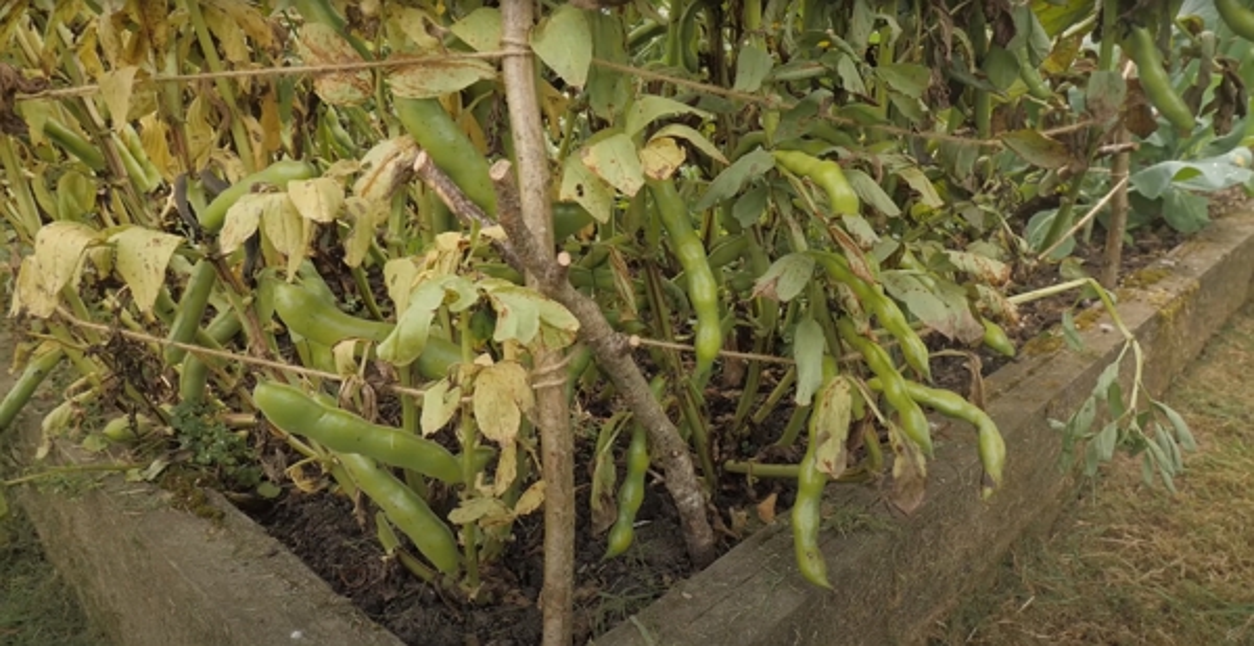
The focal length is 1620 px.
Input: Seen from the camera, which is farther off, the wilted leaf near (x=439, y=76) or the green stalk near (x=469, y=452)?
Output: the green stalk
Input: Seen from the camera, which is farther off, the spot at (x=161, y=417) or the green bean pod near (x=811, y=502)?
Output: the spot at (x=161, y=417)
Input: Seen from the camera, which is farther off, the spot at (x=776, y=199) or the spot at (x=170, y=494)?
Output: the spot at (x=170, y=494)
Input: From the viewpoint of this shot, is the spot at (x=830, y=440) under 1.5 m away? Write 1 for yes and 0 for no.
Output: 1
